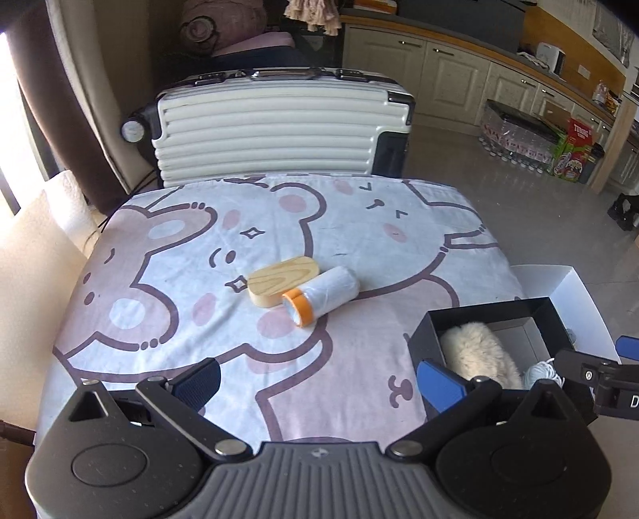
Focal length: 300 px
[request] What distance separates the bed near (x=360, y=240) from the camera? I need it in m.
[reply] 0.443 metres
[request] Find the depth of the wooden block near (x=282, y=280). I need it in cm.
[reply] 36.1 centimetres
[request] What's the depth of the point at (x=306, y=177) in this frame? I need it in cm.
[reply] 52.1 centimetres
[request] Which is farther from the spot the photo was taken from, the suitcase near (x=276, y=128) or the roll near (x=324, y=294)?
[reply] The suitcase
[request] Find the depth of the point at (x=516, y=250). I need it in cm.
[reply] 72.9 centimetres
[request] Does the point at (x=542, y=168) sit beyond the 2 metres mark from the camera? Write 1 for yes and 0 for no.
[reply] 0
